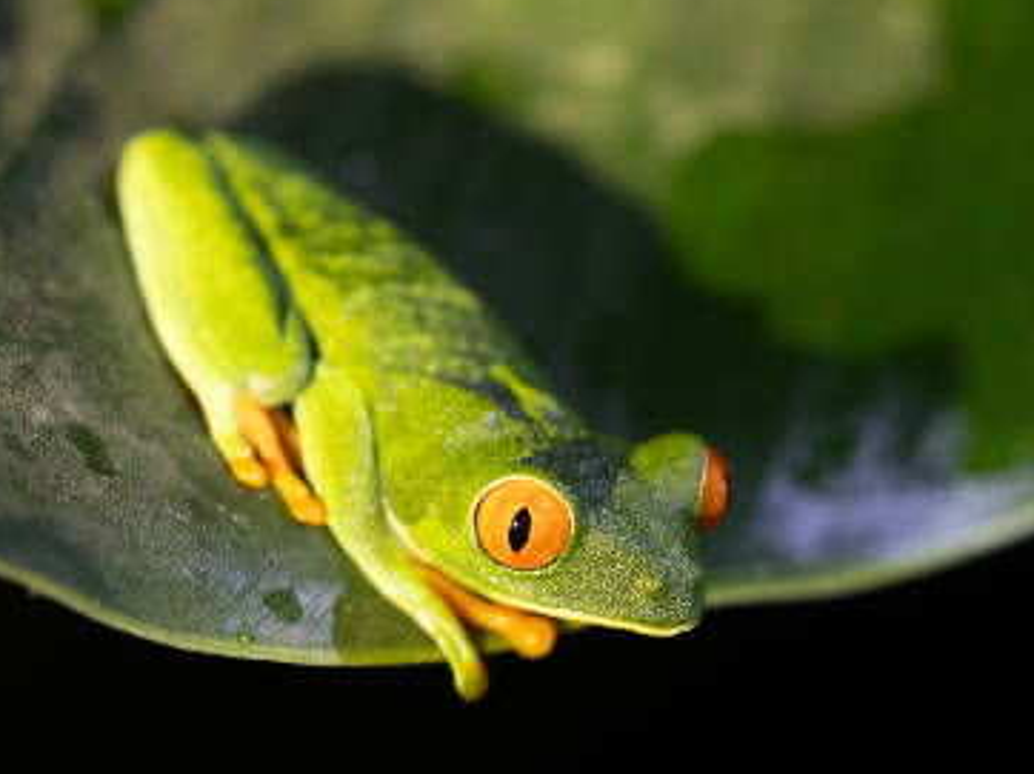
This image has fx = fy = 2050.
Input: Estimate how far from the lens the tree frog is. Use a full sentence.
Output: The tree frog appears at a camera distance of 13.8 cm.
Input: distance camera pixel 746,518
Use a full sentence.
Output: Measured from the camera, pixel 746,518 is 13.3 cm away.
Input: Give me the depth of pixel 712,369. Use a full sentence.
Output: From the viewpoint of this photo, pixel 712,369 is 13.8 cm away.
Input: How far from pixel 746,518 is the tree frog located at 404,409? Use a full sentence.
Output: Taking depth into account, the tree frog located at 404,409 and pixel 746,518 are 2.4 cm apart.
